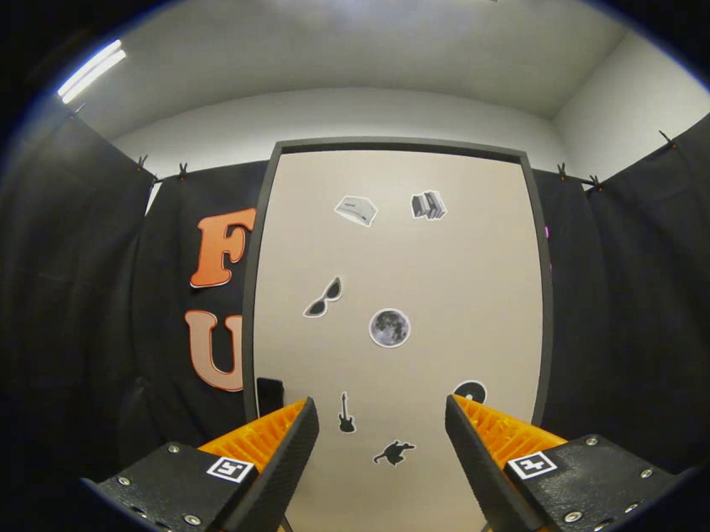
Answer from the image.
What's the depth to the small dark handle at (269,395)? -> 27.6 cm
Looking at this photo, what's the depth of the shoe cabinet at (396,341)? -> 28.5 cm
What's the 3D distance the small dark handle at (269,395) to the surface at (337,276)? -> 17.9 cm
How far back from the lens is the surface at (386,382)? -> 27.4 cm
